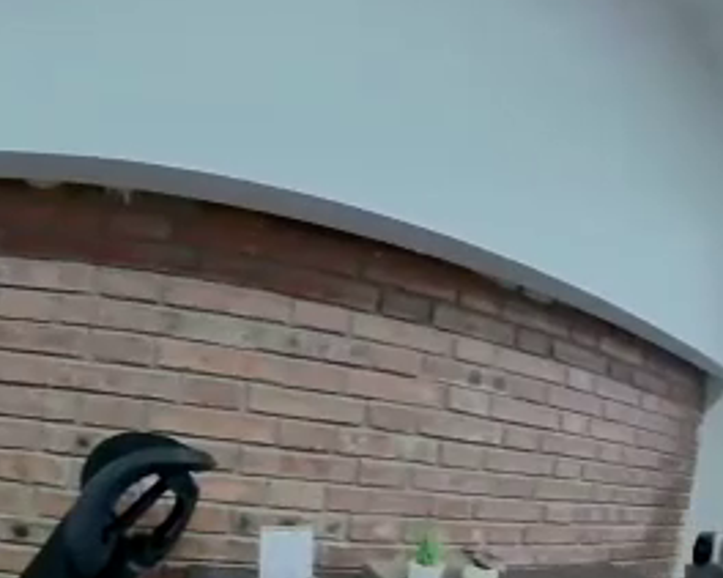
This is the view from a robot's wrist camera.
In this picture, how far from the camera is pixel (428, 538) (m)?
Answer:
0.586m
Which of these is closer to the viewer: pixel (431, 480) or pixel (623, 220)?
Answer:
pixel (431, 480)
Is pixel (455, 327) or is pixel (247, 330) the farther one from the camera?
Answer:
pixel (455, 327)
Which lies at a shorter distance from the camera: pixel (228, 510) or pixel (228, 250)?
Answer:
pixel (228, 510)
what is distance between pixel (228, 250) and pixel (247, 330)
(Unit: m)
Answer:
0.152m
